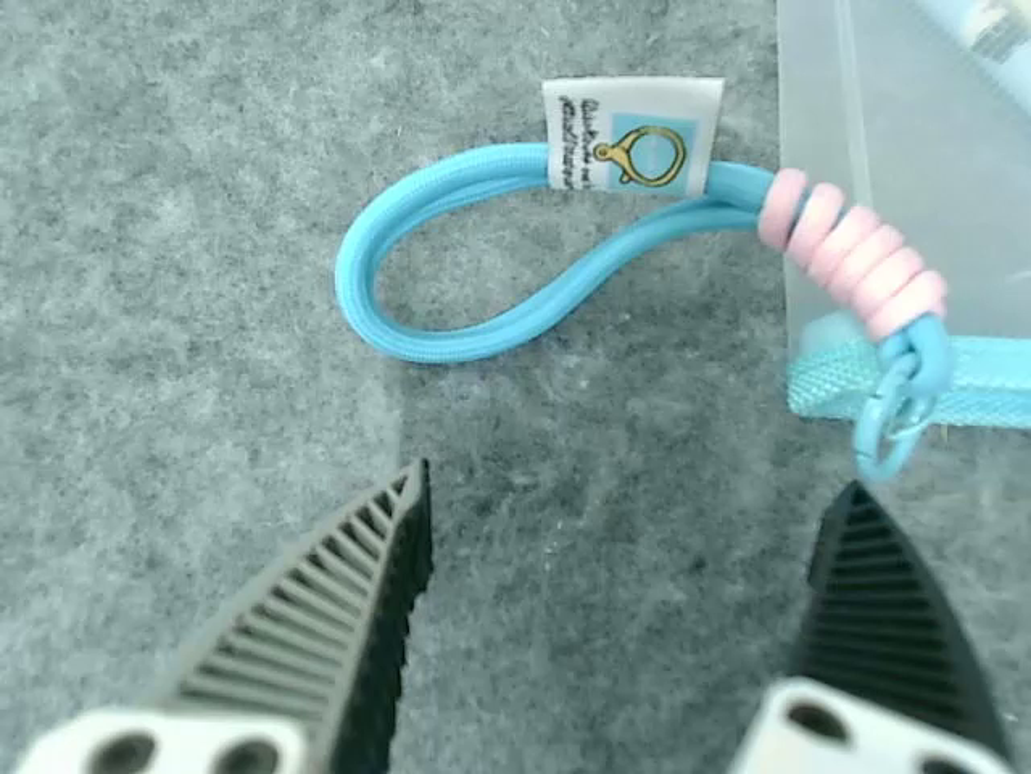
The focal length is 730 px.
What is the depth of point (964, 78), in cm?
14.8
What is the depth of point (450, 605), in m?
0.132
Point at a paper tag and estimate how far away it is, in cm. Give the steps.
Location: (635, 136)
Edges: (548, 137), (714, 137)
Size in pixels = 714 - 548 = 166 px
Actual size ≈ 2.6 cm
Depth = focal length · actual size / size in pixels = 730 · 2.6 / 166 = 11.4 cm
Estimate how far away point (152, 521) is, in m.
0.134
